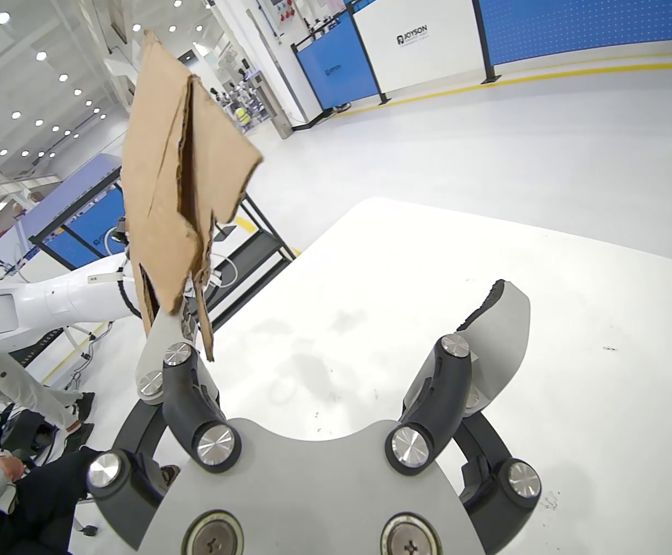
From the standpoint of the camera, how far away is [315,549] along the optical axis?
0.045m

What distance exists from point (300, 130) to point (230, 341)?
5151mm

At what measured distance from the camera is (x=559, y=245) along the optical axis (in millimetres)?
375

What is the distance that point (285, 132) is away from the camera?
15.193 ft

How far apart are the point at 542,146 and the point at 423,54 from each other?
6.404 feet

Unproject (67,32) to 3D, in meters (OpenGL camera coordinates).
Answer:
(-4.063, 3.727, -3.248)

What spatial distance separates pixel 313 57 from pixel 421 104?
2028mm

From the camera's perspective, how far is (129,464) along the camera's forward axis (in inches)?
2.47

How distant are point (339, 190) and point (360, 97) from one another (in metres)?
2.208

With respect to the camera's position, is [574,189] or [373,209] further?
[574,189]

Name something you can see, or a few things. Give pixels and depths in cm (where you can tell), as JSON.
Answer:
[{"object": "blue panel", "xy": [342, 88], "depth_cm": 381.5}, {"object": "larger blue wall", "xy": [594, 27]}, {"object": "floor", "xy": [539, 146], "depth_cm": 157.5}, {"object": "white panel", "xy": [429, 59], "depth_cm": 267.4}]

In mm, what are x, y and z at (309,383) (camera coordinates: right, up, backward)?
(-49, -171, -420)

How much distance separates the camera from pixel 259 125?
5143mm

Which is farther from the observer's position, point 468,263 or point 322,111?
point 322,111

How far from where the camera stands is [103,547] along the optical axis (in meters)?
1.063

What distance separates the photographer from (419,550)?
0.147 feet

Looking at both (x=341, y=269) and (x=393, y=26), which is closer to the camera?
(x=341, y=269)

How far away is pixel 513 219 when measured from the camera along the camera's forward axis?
1.365 meters
